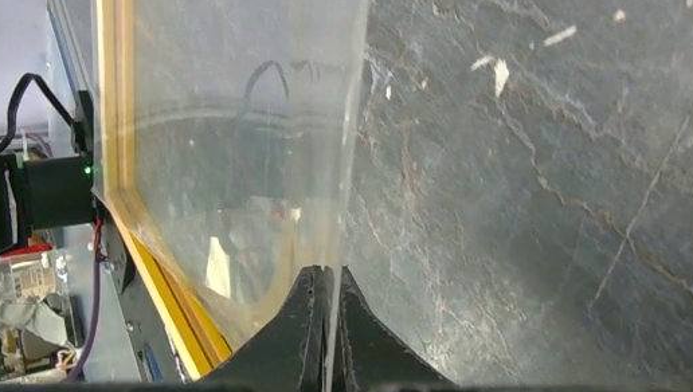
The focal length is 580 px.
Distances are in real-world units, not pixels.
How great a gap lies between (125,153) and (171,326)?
154 mm

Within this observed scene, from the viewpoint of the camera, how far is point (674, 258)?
0.106 meters

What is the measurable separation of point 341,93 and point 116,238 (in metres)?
0.362

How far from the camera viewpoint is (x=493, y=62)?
5.36 inches

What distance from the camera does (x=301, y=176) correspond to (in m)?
0.230

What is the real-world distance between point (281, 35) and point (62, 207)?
1.162 feet

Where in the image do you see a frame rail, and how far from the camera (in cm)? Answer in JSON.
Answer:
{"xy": [118, 50], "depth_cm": 40.6}

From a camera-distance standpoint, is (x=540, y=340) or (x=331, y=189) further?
(x=331, y=189)

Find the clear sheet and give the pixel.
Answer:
(237, 89)

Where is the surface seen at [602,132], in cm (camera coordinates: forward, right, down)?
(11.6, 5.0, -1.2)

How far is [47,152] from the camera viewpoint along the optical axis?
31.41 inches

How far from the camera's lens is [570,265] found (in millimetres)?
126

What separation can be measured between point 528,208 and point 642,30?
0.144 ft

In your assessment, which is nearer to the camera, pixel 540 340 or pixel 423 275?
pixel 540 340

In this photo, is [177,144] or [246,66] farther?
[177,144]

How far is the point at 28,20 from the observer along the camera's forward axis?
2.311ft

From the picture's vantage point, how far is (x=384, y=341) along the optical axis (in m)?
0.093

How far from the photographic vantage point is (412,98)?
16.1cm

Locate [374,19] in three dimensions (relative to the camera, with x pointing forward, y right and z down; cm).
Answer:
(17.1, 0.8, -5.1)
